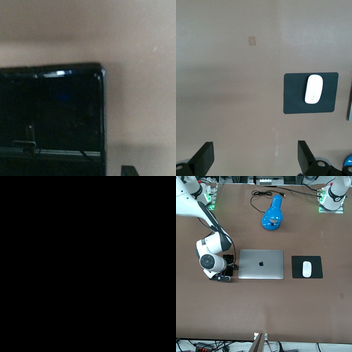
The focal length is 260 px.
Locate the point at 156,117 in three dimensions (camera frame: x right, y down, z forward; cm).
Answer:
(3.7, 1.6, 14.7)

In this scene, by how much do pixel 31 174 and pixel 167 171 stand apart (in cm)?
8.0

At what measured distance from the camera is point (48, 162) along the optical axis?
0.141 metres

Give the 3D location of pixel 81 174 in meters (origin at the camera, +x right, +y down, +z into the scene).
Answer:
(-0.004, 0.048, 0.145)

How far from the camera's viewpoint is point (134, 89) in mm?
140

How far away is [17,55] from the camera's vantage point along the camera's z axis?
0.128 m

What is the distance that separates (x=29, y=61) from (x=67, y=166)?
0.199ft

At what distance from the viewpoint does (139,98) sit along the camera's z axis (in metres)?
0.142

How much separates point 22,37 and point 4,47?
0.010 metres

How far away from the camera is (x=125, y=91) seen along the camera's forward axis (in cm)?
14.0

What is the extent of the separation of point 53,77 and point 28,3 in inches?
1.46

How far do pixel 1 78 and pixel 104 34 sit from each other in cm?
5.4

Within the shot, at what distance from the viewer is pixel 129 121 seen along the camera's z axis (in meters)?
0.147

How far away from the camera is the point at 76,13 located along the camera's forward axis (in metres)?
0.122

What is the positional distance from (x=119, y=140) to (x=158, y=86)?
0.038 metres

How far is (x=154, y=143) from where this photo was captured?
15.4 cm

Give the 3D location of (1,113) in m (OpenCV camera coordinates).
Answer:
(-0.044, 0.013, 0.129)

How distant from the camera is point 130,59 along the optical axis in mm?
133
